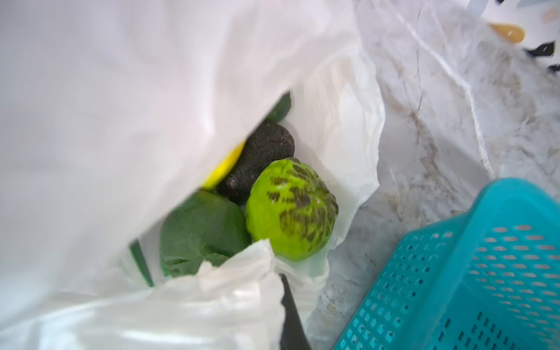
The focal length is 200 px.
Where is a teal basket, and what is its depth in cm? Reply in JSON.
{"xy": [465, 289], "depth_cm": 22.0}
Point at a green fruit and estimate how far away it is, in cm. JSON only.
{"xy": [292, 207], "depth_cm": 13.7}
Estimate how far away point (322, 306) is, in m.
0.203
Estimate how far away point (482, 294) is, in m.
0.216
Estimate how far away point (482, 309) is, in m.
0.219
